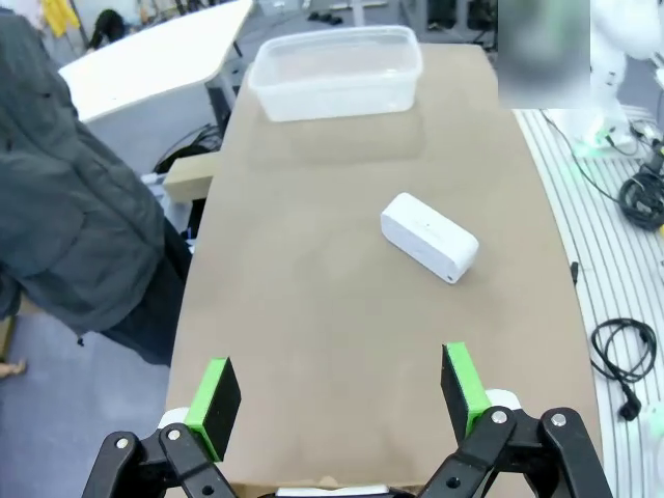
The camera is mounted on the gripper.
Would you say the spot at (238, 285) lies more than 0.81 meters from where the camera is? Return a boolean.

false

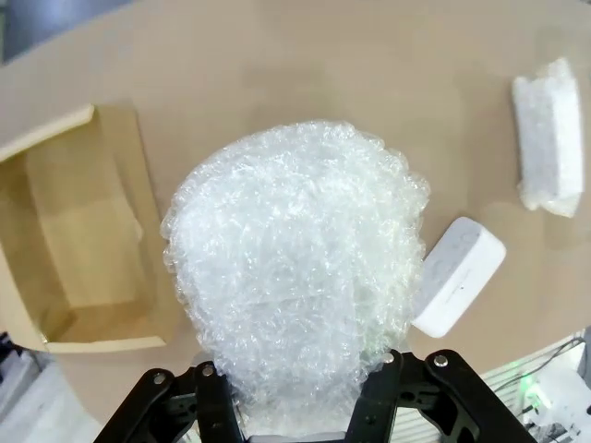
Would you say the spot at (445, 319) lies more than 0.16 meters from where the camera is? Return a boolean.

true

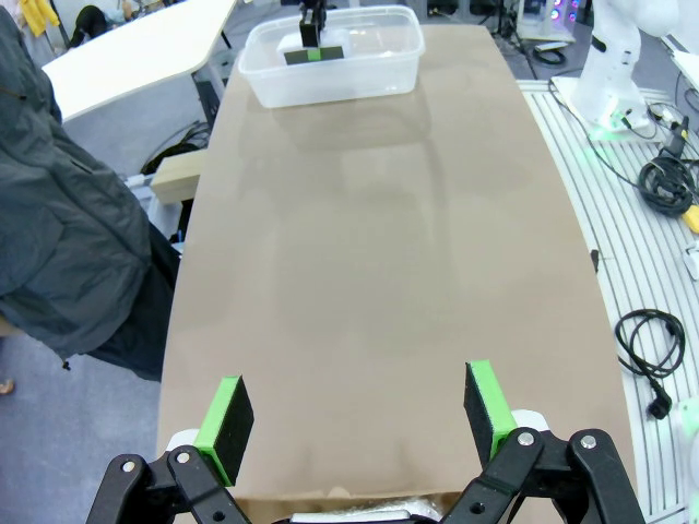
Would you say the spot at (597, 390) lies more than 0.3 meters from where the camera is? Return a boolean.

true

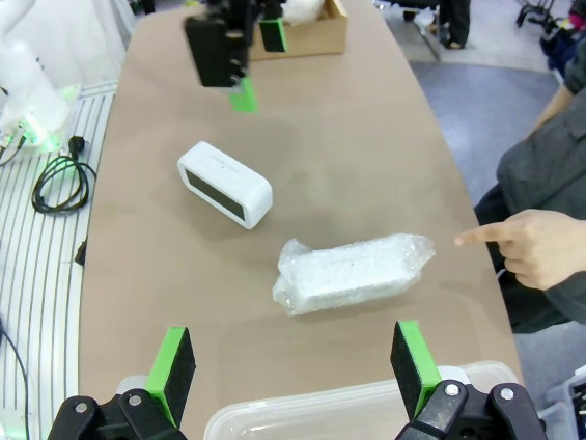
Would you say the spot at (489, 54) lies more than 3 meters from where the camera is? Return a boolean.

false

